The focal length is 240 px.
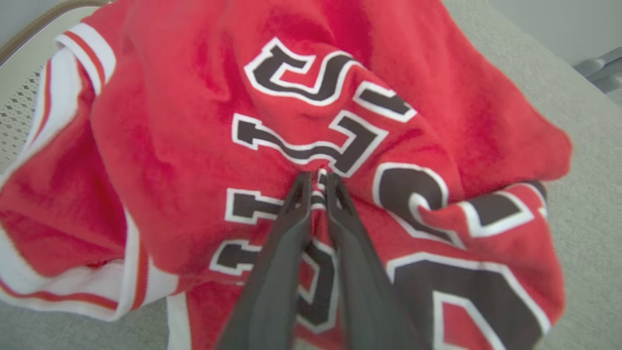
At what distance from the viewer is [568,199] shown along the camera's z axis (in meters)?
0.168

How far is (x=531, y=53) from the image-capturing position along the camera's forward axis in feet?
0.685

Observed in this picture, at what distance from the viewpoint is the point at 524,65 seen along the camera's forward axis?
197 mm

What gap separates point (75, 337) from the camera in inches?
4.11

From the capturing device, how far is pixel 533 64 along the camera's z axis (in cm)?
20.3
